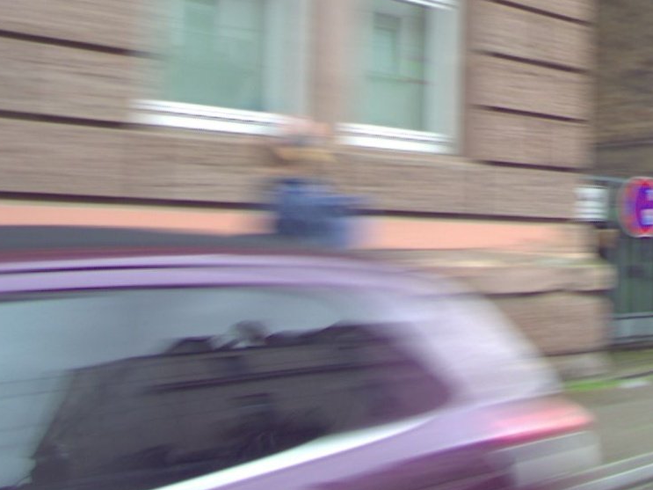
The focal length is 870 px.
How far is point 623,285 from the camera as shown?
882 centimetres

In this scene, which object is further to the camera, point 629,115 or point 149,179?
point 629,115

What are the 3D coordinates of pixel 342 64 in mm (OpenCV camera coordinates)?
(122, -1160, 5897)

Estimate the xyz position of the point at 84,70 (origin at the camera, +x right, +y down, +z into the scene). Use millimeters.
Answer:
(-1265, -913, 5073)

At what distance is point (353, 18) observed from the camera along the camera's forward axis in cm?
612

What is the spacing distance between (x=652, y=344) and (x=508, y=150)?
355 centimetres

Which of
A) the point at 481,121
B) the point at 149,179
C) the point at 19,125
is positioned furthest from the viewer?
the point at 481,121

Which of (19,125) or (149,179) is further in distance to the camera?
(149,179)

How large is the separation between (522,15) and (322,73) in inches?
70.6

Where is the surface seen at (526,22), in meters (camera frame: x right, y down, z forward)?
(1.55, -1.67, 6.59)

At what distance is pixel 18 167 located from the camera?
4.93 m

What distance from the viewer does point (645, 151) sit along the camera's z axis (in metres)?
9.86

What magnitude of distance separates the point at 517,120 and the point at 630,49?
4442 millimetres

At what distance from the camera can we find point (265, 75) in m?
6.13

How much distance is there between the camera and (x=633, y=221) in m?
8.32

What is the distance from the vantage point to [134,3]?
5171 mm

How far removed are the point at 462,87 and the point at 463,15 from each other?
1.80 ft

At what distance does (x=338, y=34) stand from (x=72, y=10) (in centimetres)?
164

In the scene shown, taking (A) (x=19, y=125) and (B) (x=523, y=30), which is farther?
(B) (x=523, y=30)

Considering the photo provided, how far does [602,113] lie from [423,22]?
4.53m

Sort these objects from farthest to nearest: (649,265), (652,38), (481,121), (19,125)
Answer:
1. (652,38)
2. (649,265)
3. (481,121)
4. (19,125)

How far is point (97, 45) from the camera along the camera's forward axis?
5.14 metres

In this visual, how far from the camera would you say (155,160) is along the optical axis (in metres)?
5.29
